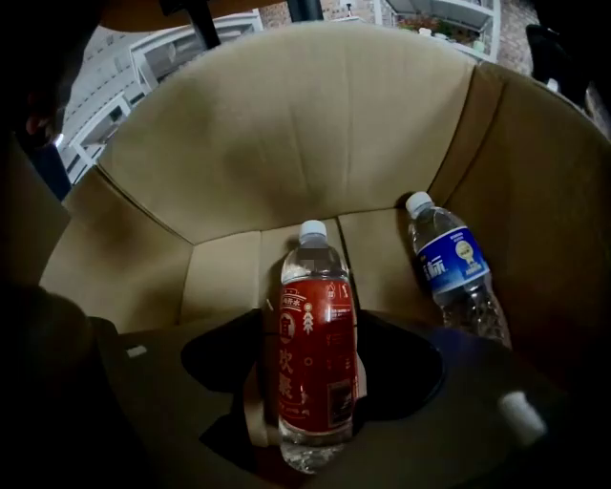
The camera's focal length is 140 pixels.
Q1. Which sits in front relative to the camera, the spot at pixel x=411, y=253 or the spot at pixel x=321, y=249?
A1. The spot at pixel x=321, y=249

Q2. What is the depth value of the spot at pixel x=173, y=271?
A2. Roughly 170 millimetres

Q3. If you measured from the camera, would the spot at pixel x=350, y=239 or the spot at pixel x=409, y=297 be closer?
A3. The spot at pixel x=409, y=297

Q4. The spot at pixel x=321, y=249 and the spot at pixel x=350, y=239: distance?
A4. Roughly 62 millimetres

Q5. Find the depth of the spot at pixel x=260, y=207.
A5. Roughly 169 millimetres

